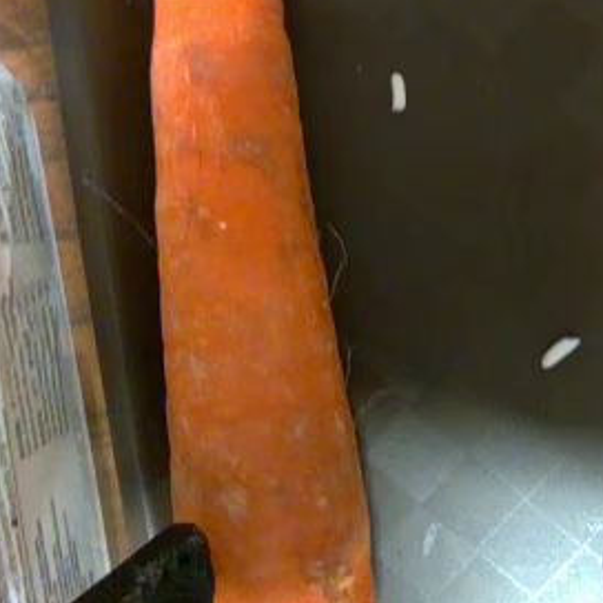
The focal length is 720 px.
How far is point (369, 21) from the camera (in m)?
0.109
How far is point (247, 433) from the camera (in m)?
0.095
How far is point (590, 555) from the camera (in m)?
0.118
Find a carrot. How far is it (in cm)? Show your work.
Pixel: (264, 464)
Opposite edges: (162, 318), (326, 291)
Apparent size = √((326 - 162)² + (318 - 291)²) = 166 px
Physical size ≈ 2.3 cm
Depth = focal length × physical size / apparent size = 720 × 2.3 / 166 = 10.0 cm
